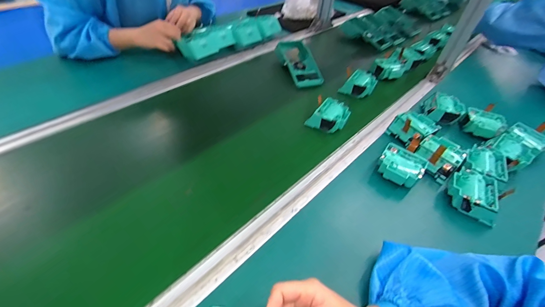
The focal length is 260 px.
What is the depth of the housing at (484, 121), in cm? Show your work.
Opposite edges: (462, 118), (505, 130)
Actual span ≈ 9.9 cm
Span in the image = √((505 - 462)² + (130 - 118)²) = 45 px
Depth = focal length · actual span / span in the image = 260 · 9.9 / 45 = 57.2 cm
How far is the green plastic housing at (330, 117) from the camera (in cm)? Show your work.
Opposite edges: (304, 124), (350, 111)
Actual span ≈ 10.5 cm
Span in the image = √((350 - 304)² + (124 - 111)²) = 48 px
Depth = focal length · actual span / span in the image = 260 · 10.5 / 48 = 56.9 cm
